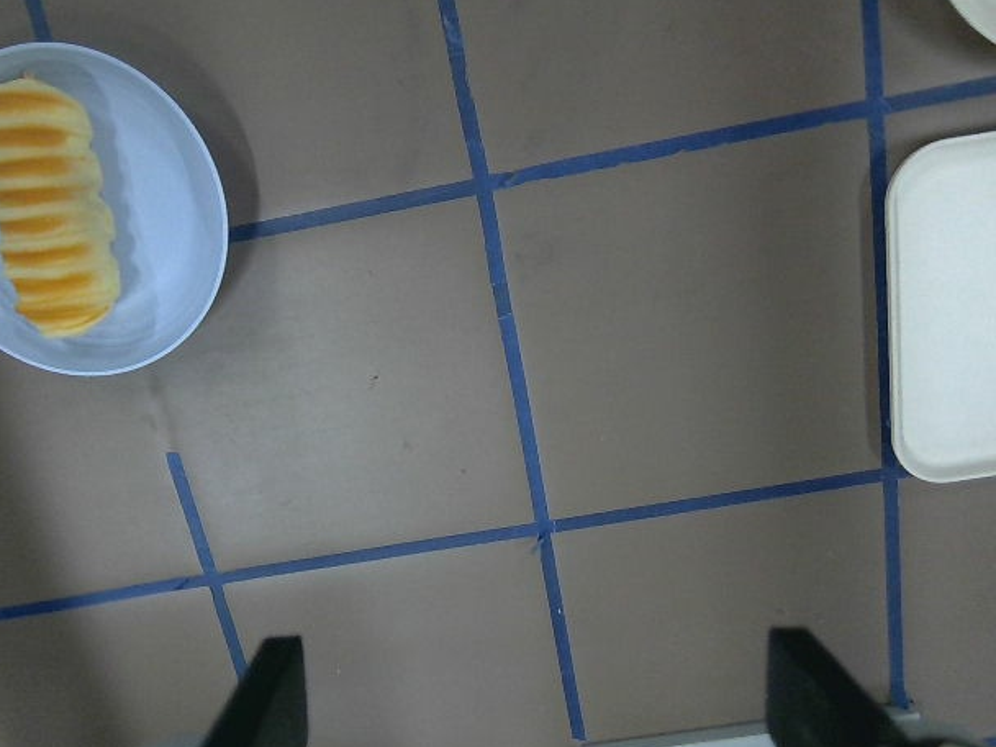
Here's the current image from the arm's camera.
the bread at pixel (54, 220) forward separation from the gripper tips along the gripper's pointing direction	0.297 meters
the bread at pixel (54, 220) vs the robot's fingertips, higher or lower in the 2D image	Higher
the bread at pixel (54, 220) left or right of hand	Left
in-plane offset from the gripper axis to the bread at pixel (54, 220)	0.260 meters to the left; 0.122 meters up
